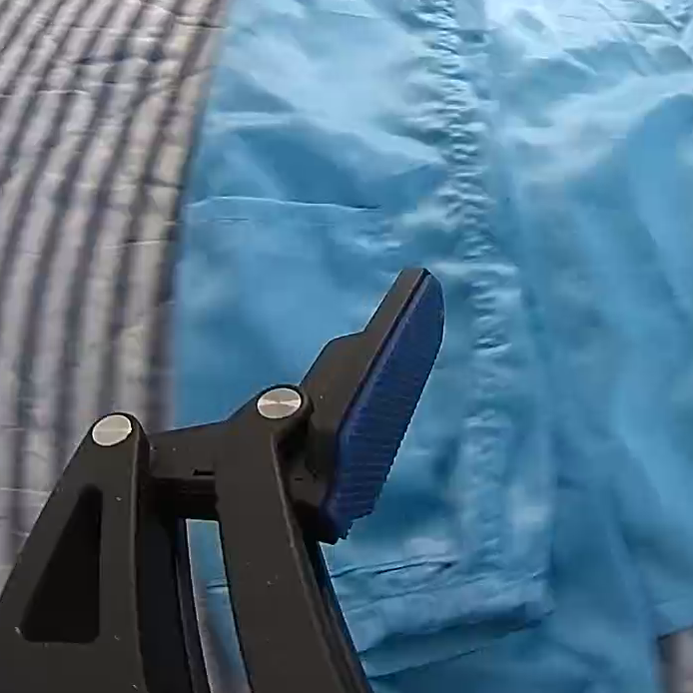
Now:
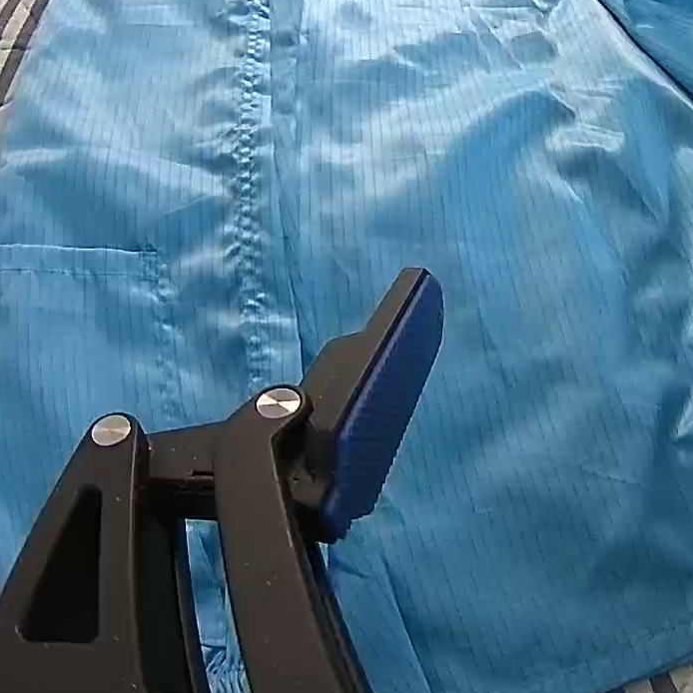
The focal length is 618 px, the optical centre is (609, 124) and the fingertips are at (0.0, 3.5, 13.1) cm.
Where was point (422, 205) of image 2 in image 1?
[611, 179]
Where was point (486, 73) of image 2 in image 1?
[642, 77]
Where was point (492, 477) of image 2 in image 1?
[681, 402]
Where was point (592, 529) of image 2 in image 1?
out of view
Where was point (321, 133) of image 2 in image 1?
[516, 117]
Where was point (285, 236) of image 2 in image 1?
[504, 198]
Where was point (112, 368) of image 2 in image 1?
[338, 308]
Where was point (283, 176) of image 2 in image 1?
[493, 149]
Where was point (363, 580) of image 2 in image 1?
[583, 492]
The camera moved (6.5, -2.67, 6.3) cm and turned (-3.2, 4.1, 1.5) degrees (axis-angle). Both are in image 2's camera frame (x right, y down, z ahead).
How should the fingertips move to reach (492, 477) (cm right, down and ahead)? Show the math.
In image 1: (681, 402)
Lens distortion: too large to triangulate
Depth ≈ 21.8 cm
Right of the camera ≈ -4.7 cm
Down from the camera ≈ 14.4 cm
From the fingertips = (right, down, depth) - fingertips = (-4.7, 14.4, 21.8) - (0.0, 3.5, 13.1) = (-4.7, 10.9, 8.7) cm
Would the fingertips close on that exact spot? no
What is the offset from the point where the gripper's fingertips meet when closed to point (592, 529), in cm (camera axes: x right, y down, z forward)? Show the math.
In image 1: out of view, so can't triangulate
Depth ≈ 21.8 cm
Right of the camera ≈ -0.7 cm
Down from the camera ≈ 16.9 cm
From the fingertips = (right, down, depth) - fingertips = (-0.7, 16.9, 21.8) - (0.0, 3.5, 13.1) = (-0.7, 13.4, 8.7) cm
Would the fingertips close on that exact spot? no
